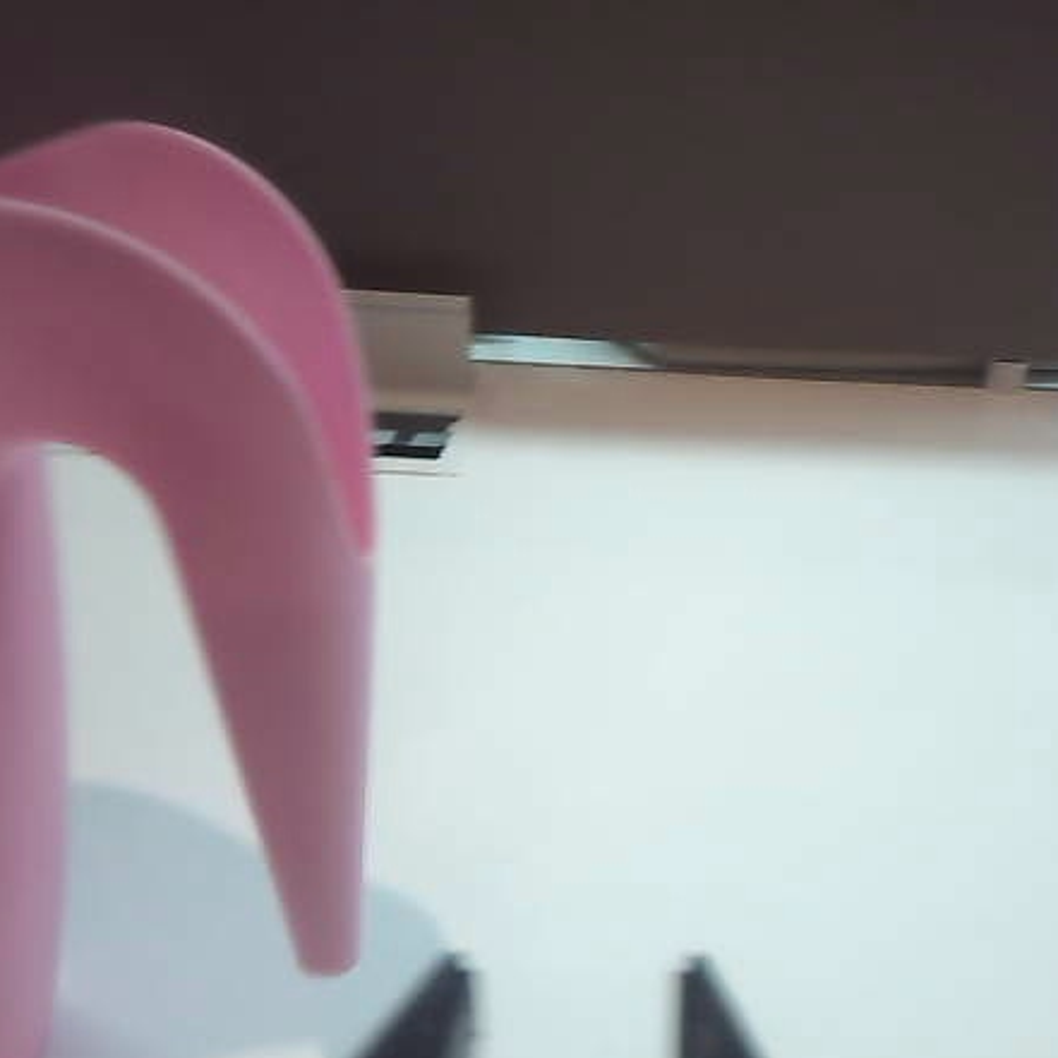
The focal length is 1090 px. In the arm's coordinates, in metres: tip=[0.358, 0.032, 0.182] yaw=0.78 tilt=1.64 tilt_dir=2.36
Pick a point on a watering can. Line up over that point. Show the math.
Watering can: pixel (286, 600)
Going straight down, the gripper lands: below the image
Offset right in the image: about -0.058 m
Offset up in the image: about 0.088 m
Image right, in the arm's axes = (cos(yaw), sin(yaw)) = (cos(0.78), sin(0.78)) = (0.711, 0.703)
Image up, in the arm's axes = (-sin(yaw), cos(yaw)) = (-0.703, 0.711)
Move = offset right * image right + offset up * image up = -0.058 * (0.711, 0.703) + 0.088 * (-0.703, 0.711) = (-0.103, 0.022) m
Goal = tip + move = (0.358, 0.032) + (-0.103, 0.022) = (0.255, 0.054) m
Distance to move = sqrt((-0.103)^2 + 0.022^2) = 0.105 m
Lined up before the move (within 0.02 m)? 0.105 >= 0.02, so no
